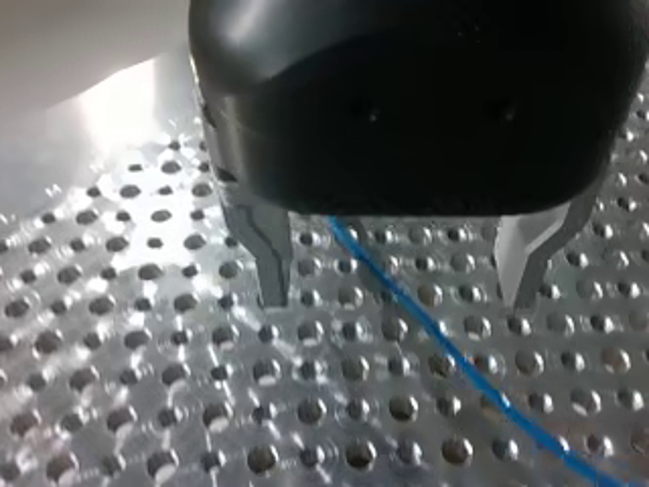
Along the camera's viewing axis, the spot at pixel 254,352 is 20 centimeters out.
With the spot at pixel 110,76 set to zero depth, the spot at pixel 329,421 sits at -12 centimeters.
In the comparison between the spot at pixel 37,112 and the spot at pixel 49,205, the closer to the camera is the spot at pixel 49,205.
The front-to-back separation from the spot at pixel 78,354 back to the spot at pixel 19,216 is 4 centimeters.
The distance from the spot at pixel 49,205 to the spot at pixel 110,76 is 9 centimeters.
